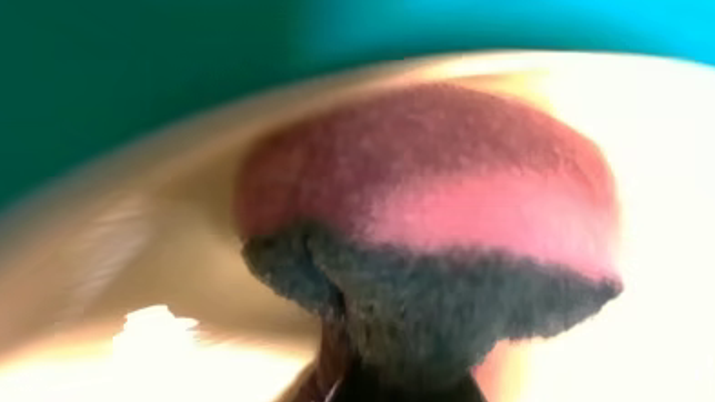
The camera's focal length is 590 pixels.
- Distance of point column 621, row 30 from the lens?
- About 9.8 centimeters.
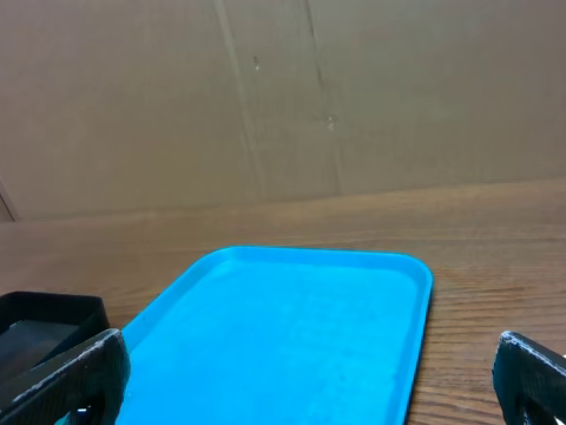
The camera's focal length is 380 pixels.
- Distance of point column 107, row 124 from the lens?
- About 75.5 centimeters.
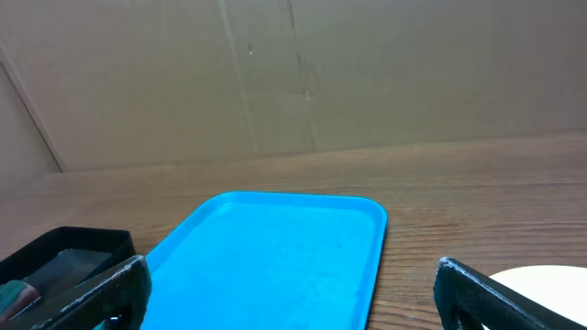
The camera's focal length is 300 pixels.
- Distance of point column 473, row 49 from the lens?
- About 49.8 centimeters.
